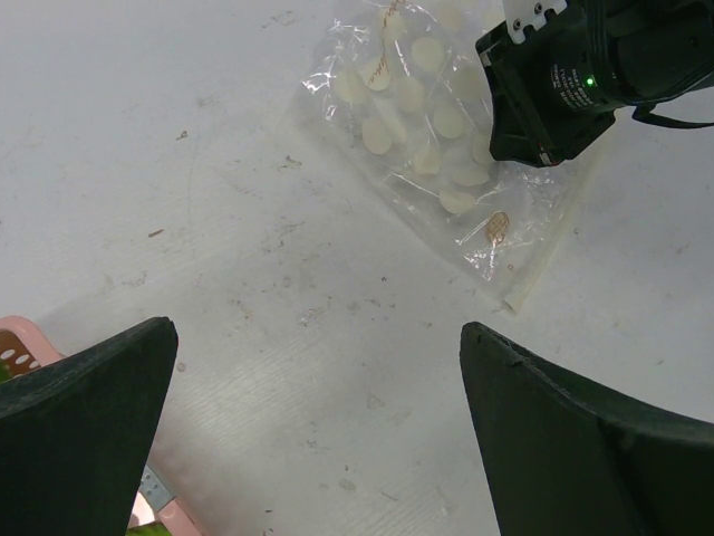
(1) Estimate how far from the lens the point at (386, 107) is. Measure in m. Return JSON.
Solution: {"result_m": 0.440}
(2) need distance the point at (308, 419) to the point at (132, 133)
Measure in m. Return JSON.
Solution: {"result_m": 0.282}
(3) Which one is more distant from the lens: the point at (308, 419) or the point at (613, 128)? Return JSON.
Solution: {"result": "point at (613, 128)"}
(4) Give the depth of the point at (483, 193) relative to the camera. Measure in m. Return JSON.
Solution: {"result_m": 0.420}
(5) how far away is the point at (19, 168) from the camera in this shot
Measure in m. Return JSON.
Solution: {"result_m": 0.385}
